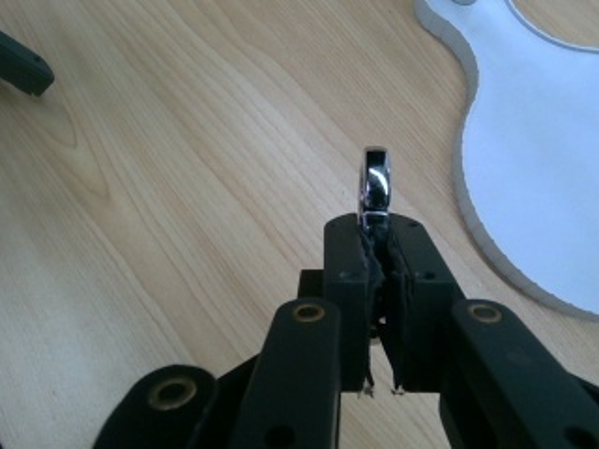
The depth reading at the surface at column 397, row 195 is 9.0 inches.
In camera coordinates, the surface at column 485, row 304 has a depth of 2.8 inches.
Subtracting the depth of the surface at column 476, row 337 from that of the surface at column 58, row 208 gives 6.8 inches.
